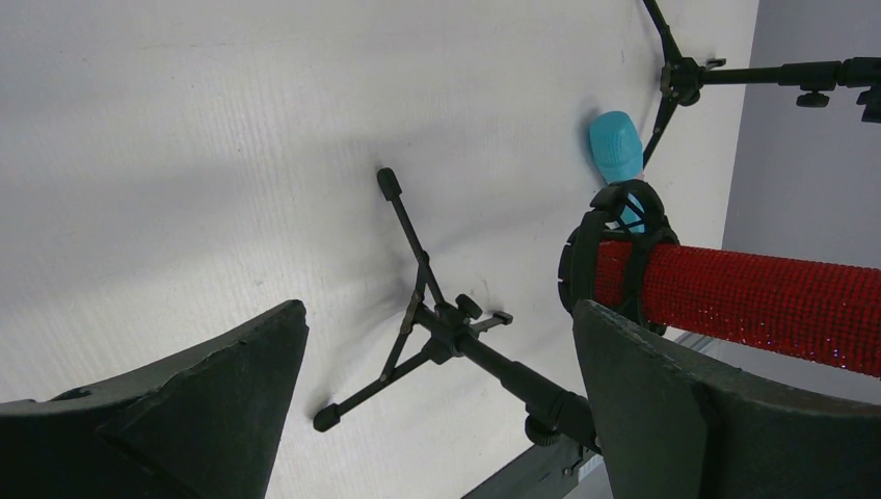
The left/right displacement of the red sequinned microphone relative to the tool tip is 13.8 centimetres right.
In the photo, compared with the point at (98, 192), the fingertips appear lower.
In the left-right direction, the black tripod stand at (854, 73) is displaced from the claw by 32.9 centimetres right.
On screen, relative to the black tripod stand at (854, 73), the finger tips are lower.
